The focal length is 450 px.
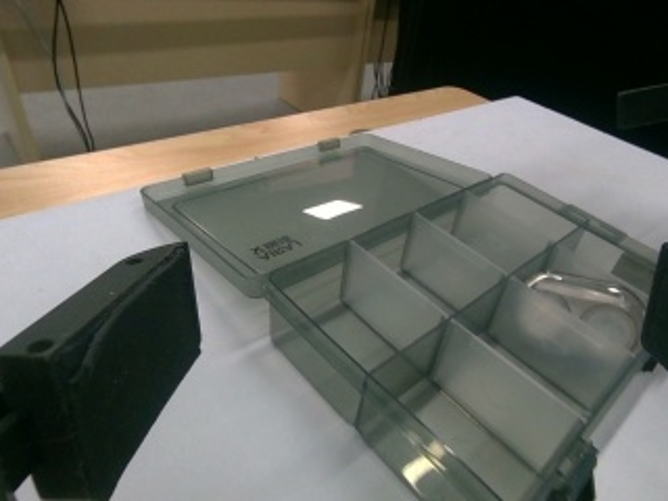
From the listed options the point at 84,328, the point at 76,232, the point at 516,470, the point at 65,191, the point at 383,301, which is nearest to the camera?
the point at 84,328

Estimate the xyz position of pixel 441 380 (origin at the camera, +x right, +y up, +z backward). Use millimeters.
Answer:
(49, -60, -203)

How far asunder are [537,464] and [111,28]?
1.489 meters

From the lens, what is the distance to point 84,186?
0.352 m

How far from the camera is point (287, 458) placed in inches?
7.03

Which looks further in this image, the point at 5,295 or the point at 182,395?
the point at 5,295

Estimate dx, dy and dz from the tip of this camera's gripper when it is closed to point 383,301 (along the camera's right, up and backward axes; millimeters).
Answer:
(5, -23, -108)

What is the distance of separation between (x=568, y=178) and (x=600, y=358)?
0.264 m

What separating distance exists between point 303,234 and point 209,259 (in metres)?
0.071

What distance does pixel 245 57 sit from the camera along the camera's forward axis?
154.6 cm

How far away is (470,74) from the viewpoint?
4.153 ft

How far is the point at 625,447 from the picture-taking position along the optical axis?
19.2 centimetres

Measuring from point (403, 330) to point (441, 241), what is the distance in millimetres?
57

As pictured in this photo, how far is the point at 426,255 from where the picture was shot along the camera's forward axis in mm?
252

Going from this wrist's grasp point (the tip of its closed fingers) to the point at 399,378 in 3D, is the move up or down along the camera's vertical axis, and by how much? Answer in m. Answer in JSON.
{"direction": "down", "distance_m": 0.051}

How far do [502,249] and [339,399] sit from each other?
0.466ft

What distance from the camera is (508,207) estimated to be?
30.4 centimetres

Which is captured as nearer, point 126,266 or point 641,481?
point 126,266

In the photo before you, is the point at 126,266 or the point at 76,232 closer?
the point at 126,266

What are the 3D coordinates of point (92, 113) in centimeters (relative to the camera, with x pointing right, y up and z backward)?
(-100.3, 57.3, -197.6)

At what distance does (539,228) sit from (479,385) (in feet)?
0.470

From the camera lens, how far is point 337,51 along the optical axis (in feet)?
5.656

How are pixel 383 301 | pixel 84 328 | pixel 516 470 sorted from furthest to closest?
pixel 383 301 → pixel 516 470 → pixel 84 328

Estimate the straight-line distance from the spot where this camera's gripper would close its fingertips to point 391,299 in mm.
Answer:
105

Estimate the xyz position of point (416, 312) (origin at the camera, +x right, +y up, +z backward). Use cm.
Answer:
(3.8, -2.8, -20.3)

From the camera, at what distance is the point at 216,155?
16.51 inches

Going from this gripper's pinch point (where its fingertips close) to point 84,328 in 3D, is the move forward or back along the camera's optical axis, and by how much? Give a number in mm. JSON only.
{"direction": "back", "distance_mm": 47}
